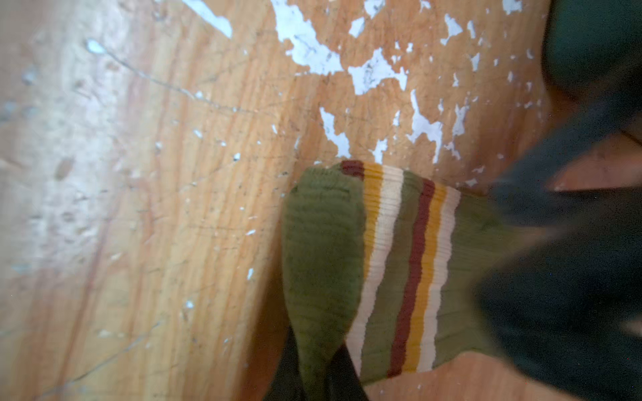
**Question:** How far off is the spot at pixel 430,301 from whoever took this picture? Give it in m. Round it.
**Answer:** I'd say 0.13 meters.

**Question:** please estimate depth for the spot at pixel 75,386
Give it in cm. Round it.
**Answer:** It's about 7 centimeters away.

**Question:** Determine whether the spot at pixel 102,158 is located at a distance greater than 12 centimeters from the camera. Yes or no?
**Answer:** no

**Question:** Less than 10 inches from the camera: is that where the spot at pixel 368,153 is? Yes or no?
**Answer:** yes

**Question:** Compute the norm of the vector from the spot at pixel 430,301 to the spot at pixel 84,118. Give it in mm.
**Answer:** roughly 165 millimeters

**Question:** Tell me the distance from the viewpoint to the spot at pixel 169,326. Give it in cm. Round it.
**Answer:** The spot at pixel 169,326 sits about 8 centimeters away.

